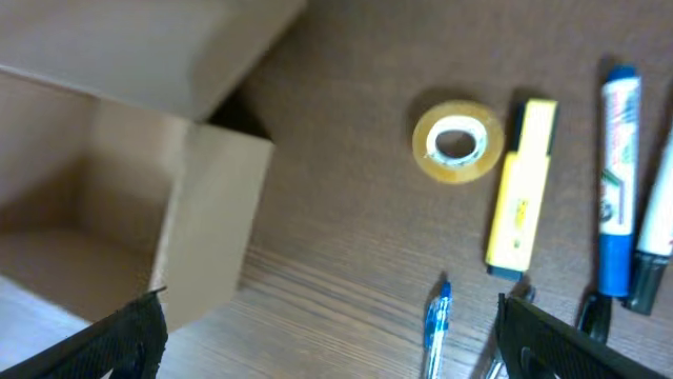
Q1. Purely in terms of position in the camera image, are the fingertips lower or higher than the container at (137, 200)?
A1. Lower

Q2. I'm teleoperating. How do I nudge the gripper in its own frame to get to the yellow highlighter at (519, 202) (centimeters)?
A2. Right by 12 centimeters, down by 3 centimeters, forward by 13 centimeters

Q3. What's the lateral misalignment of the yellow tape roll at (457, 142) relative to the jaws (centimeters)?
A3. Right by 9 centimeters

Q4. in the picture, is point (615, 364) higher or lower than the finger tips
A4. Lower

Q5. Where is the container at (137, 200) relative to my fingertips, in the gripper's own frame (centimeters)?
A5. Left by 18 centimeters, down by 7 centimeters, forward by 21 centimeters

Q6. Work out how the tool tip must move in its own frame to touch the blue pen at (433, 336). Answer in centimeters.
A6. Right by 7 centimeters, down by 13 centimeters, forward by 11 centimeters

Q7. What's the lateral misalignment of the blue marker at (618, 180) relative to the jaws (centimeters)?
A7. Right by 17 centimeters

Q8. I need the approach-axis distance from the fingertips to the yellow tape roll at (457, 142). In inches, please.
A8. Roughly 6 inches

